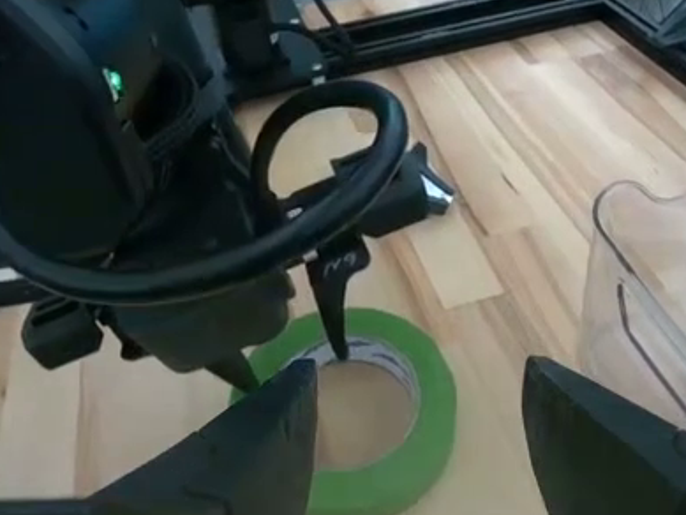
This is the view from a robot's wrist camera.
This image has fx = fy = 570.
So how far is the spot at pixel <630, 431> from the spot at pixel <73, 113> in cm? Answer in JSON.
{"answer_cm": 10.9}

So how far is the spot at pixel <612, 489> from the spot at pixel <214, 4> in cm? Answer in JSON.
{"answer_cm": 53.4}

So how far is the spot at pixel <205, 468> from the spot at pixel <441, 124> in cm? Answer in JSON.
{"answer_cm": 47.3}

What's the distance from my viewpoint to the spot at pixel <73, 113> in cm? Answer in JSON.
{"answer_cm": 11.2}

